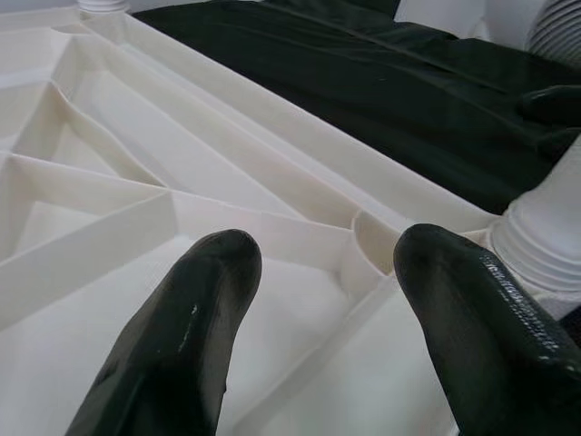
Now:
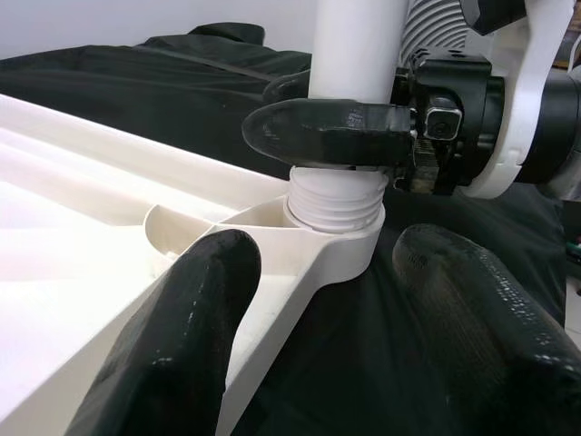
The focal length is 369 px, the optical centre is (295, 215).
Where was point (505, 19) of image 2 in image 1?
out of view
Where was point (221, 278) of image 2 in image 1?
on the gripper
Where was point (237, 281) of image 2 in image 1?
on the gripper
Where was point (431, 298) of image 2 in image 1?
on the gripper
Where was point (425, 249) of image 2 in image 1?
on the gripper
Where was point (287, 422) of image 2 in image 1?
hidden
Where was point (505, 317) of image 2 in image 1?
on the gripper
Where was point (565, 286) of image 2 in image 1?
out of view
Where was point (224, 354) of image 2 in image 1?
on the gripper
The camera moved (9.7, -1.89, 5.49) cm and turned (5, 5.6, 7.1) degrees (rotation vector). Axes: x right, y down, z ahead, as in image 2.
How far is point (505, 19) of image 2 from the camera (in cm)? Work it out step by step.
Match in image 1: out of view, so can't triangulate
Depth by eye: about 12.9 cm
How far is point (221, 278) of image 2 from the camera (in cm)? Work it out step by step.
Match in image 1: it moves with the camera, so can't triangulate
Depth by eye: about 7.2 cm
